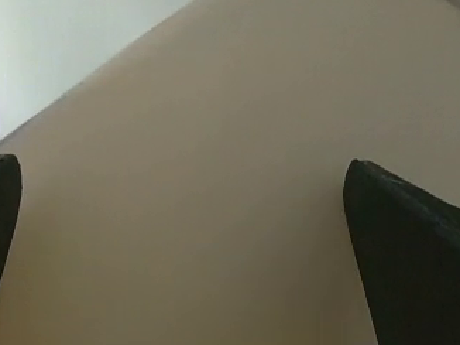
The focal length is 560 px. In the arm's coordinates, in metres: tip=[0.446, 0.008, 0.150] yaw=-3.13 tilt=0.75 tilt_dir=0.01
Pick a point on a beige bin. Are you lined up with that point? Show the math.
Beige bin: at (182, 297)
Going straight down, the gripper lands at: (331, 33)
Error right in the picture ≈ 0.026 m, ignoring height (the point only appears left of the landing spot because of the viewpoint)
Error up in the picture ≈ 0.007 m, ignoring height (the point only appears below the landing spot because of the viewpoint)
Picture right, in the arm's axes = (cos(yaw), sin(yaw)) = (cos(-3.13), sin(-3.13)) = (-1.000, -0.012)
Picture up, in the arm's axes = (-sin(yaw), cos(yaw)) = (0.012, -1.000)
Move = error right × picture right + error up × picture up = 0.026 × (-1.000, -0.012) + 0.007 × (0.012, -1.000) = (-0.026, -0.007) m
Goal = tip + move = (0.446, 0.008) + (-0.026, -0.007) = (0.420, 0.001) m
Length of the move = √((-0.026)² + (-0.007)²) = 0.027 m
Lined up (within 0.02 m)? 0.027 ≥ 0.02, so no
